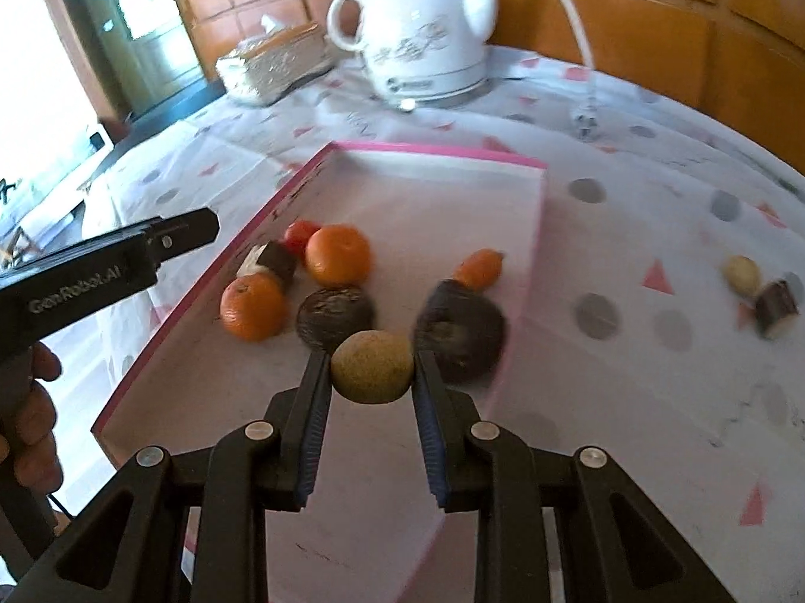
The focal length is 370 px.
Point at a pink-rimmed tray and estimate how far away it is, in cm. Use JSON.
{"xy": [438, 152], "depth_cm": 27.2}
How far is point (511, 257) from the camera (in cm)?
21.5
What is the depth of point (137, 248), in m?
0.101
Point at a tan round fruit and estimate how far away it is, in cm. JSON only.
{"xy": [372, 367], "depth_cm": 10.7}
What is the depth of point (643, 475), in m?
0.113
